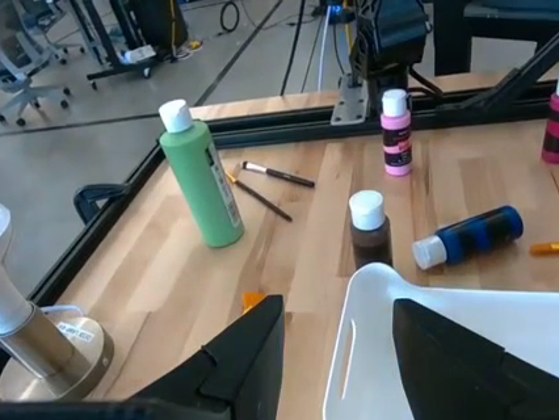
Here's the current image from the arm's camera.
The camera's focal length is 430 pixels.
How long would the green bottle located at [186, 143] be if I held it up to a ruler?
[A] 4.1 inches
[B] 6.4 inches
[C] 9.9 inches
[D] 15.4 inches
[B]
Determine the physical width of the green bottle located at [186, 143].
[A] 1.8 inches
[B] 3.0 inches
[A]
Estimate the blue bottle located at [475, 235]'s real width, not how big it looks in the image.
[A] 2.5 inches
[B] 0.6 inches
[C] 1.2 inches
[C]
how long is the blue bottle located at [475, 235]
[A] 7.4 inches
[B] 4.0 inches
[B]
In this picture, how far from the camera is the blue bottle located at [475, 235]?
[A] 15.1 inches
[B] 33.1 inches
[A]
